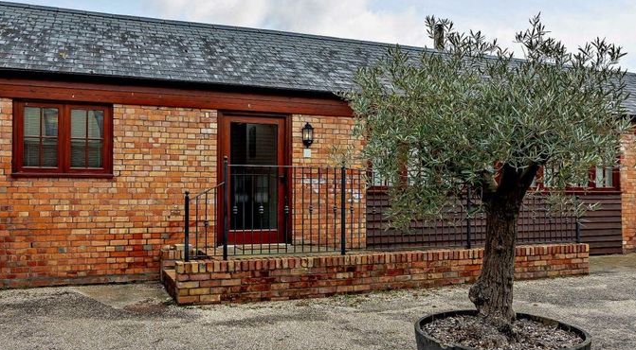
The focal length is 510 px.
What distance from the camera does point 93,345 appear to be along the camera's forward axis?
4118 millimetres

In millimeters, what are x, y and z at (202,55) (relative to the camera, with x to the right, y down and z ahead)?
(-1814, -1879, 7811)

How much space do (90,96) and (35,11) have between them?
265 centimetres

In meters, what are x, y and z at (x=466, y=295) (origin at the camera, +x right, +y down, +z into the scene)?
(1.79, 1.46, 6.23)

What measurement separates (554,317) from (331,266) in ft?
7.83

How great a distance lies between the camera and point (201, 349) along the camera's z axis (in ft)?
13.4

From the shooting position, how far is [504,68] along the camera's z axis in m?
3.09

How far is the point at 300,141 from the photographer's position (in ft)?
24.9

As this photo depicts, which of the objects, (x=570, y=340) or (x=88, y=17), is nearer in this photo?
(x=570, y=340)

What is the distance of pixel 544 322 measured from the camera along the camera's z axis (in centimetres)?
333

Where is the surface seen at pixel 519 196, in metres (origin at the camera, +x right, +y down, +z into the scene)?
(1.22, 0.13, 3.16)

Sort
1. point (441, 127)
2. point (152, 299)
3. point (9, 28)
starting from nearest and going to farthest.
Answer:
point (441, 127), point (152, 299), point (9, 28)

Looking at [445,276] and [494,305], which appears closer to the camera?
[494,305]

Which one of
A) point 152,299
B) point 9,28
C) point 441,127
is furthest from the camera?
point 9,28

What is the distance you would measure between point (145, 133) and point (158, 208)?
1040 mm

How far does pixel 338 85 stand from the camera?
790 cm

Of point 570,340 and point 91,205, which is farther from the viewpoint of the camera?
point 91,205

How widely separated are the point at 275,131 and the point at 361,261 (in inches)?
97.9

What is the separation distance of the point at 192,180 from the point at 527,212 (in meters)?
5.39

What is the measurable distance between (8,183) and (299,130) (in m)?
3.97

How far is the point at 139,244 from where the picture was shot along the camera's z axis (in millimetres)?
6708

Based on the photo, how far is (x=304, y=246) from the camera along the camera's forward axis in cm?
718

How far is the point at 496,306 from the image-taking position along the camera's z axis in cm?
318
